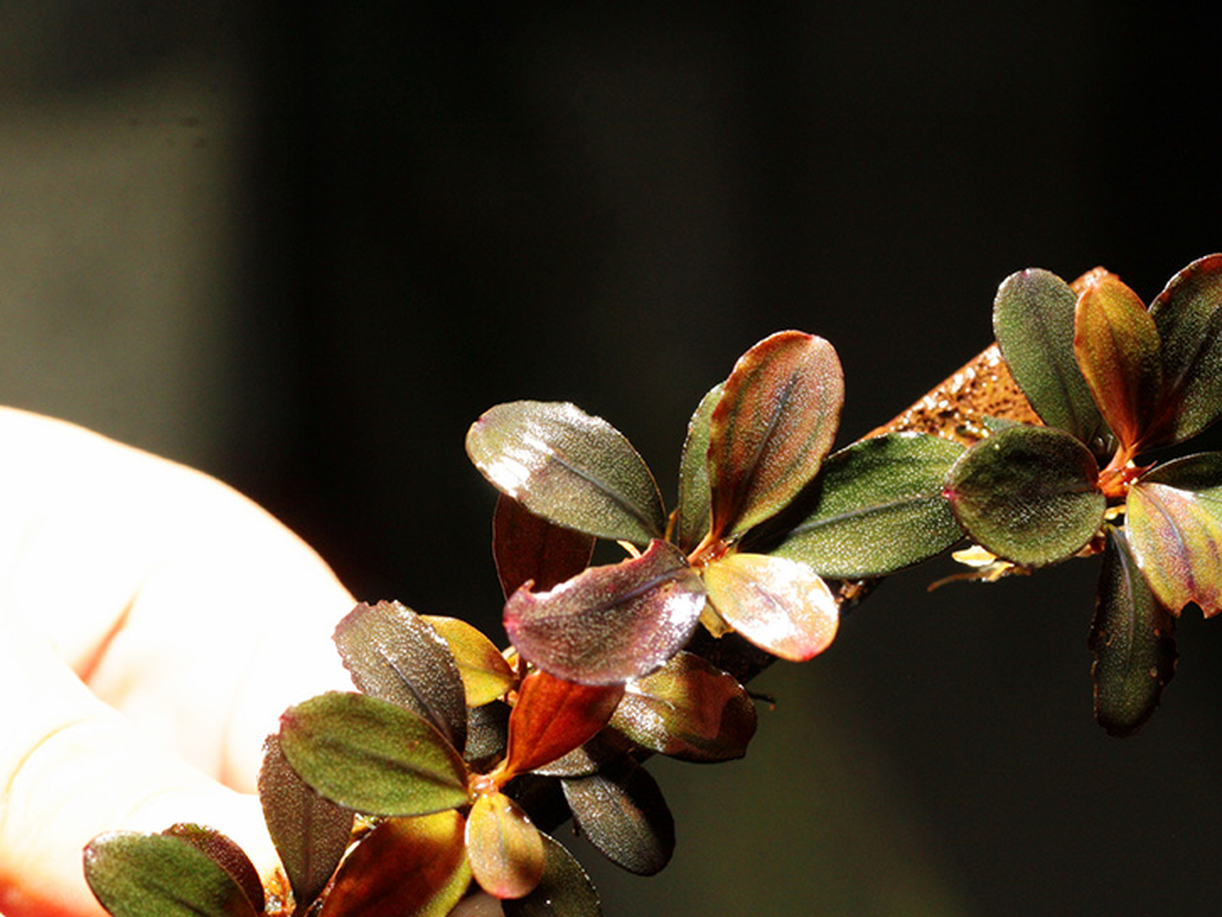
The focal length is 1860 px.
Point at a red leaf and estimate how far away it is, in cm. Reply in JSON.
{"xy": [555, 718], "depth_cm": 16.4}
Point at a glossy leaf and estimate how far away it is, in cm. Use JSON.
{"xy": [771, 429], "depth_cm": 16.3}
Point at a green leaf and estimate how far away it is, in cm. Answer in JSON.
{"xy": [875, 508], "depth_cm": 16.6}
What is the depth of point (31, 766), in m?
0.197
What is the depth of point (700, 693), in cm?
16.9
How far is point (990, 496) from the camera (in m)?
0.159
